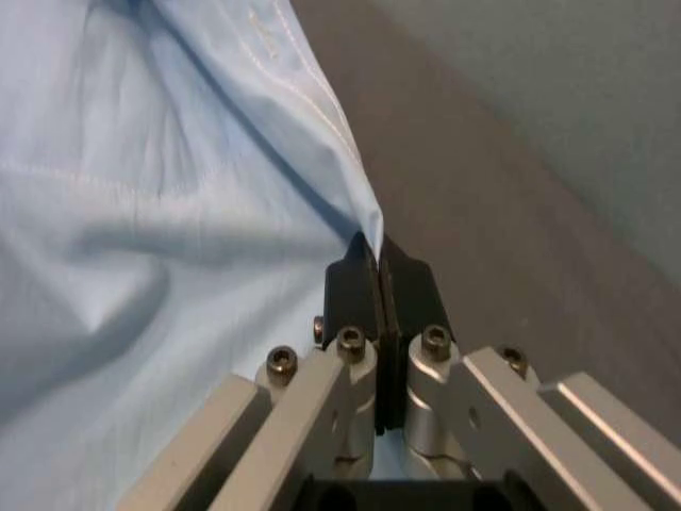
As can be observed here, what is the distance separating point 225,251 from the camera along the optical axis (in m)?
0.164

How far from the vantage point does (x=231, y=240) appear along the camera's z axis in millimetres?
163

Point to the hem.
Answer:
(351,202)

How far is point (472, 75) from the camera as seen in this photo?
310mm

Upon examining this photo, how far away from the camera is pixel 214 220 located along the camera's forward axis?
165 mm

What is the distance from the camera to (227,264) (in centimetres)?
16.3

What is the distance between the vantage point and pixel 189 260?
0.164m

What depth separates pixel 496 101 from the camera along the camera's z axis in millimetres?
307

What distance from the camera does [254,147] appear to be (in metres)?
0.181
